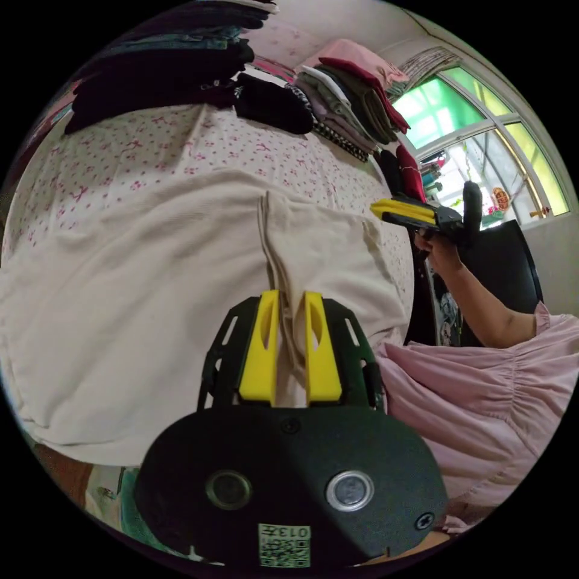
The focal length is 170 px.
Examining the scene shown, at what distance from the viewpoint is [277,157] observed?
290mm

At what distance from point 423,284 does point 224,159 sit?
37.51 inches

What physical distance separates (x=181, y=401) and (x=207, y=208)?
0.233m

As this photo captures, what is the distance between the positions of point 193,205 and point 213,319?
0.144 m

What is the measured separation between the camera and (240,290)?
20.8 cm

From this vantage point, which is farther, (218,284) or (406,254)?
(406,254)

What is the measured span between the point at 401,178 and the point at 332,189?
623mm

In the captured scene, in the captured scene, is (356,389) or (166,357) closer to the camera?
(356,389)

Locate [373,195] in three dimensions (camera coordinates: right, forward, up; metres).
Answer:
(0.303, 0.533, 0.375)

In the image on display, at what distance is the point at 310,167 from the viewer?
1.130 ft

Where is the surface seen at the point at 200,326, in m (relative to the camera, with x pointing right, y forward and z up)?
(-0.104, 0.175, -0.036)

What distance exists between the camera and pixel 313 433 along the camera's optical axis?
4.4cm

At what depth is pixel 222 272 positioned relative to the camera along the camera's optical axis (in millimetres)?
199

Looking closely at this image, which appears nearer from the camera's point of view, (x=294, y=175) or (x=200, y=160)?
(x=200, y=160)

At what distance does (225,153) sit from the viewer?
22.4 cm

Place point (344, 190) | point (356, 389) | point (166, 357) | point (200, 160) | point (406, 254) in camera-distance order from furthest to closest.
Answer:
point (406, 254), point (344, 190), point (200, 160), point (166, 357), point (356, 389)

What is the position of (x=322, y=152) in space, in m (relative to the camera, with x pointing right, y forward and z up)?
(0.092, 0.400, 0.426)

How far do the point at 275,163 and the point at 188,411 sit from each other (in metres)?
0.433

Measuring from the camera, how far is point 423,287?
72.4cm

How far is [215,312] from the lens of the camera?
0.615ft

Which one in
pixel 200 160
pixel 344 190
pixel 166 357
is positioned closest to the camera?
pixel 166 357

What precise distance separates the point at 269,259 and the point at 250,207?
3.22 inches

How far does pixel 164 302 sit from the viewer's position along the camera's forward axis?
15.6 cm
